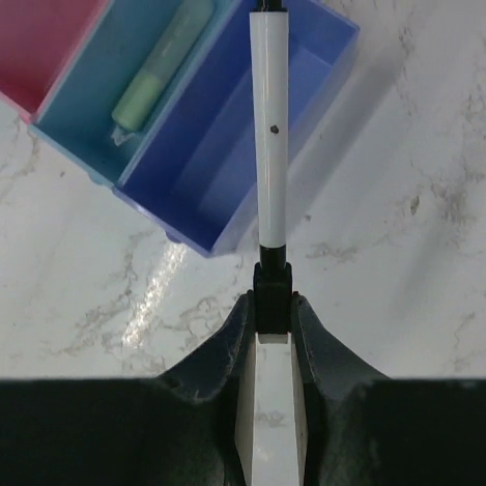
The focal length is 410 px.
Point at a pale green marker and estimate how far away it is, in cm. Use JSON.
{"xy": [135, 106], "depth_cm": 31.1}
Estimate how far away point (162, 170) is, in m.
0.285
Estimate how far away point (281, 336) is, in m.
0.147
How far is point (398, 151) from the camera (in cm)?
30.5
